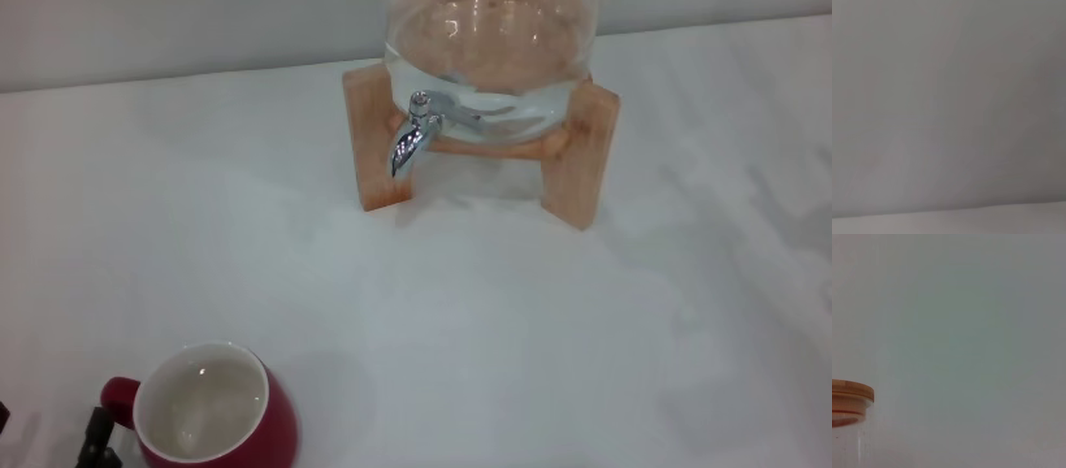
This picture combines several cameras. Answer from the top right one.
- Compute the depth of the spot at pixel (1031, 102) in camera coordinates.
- 21.7 inches
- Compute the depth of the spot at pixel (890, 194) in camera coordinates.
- 21.2 inches
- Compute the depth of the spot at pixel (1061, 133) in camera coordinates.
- 22.2 inches
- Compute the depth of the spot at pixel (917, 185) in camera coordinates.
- 21.3 inches
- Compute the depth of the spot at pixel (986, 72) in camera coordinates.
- 21.2 inches
